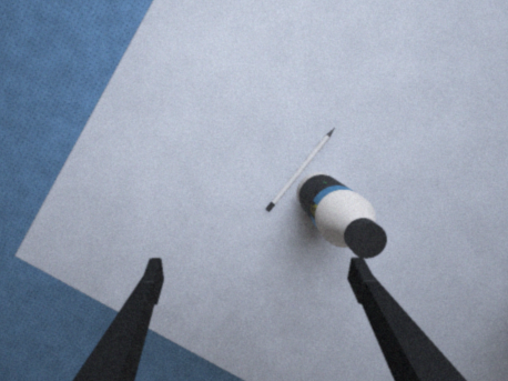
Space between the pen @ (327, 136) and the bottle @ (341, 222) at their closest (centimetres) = 0.7
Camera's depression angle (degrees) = 75
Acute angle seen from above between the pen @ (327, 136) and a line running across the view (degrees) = 52
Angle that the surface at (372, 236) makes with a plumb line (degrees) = 90
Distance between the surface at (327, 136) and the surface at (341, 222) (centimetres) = 14.1
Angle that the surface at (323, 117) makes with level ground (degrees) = 0
